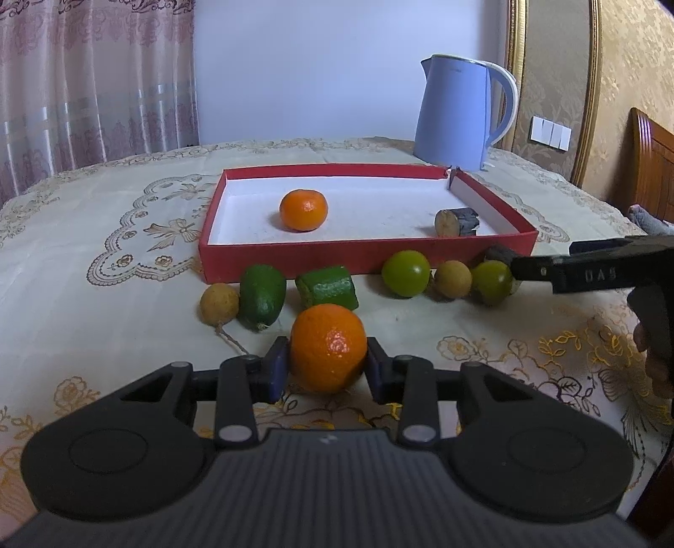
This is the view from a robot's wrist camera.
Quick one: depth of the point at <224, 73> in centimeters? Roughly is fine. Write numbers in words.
One hundred eight centimetres.
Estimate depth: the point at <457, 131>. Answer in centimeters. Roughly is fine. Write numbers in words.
Fifty-three centimetres.
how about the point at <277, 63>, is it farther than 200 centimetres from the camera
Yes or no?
No.
